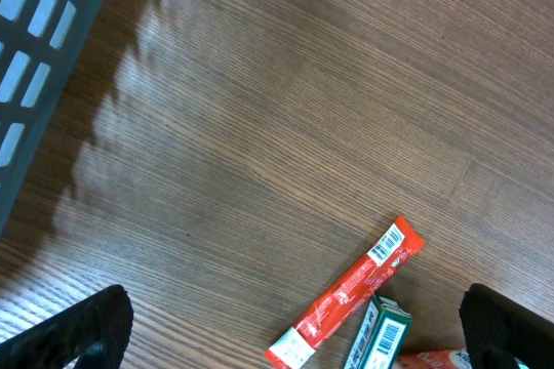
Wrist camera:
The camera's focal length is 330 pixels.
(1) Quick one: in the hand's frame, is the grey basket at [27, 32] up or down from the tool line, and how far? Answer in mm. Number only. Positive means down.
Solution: -69
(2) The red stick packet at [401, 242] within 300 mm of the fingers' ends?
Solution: Yes
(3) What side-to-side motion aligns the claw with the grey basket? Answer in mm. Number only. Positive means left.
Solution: +128
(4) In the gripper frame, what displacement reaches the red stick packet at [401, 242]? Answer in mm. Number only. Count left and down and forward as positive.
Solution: -85, +89, +152
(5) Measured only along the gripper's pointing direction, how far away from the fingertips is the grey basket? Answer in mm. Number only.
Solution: 101
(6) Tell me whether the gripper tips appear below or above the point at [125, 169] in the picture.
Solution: Below
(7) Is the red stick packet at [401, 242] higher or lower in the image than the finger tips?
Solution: Higher
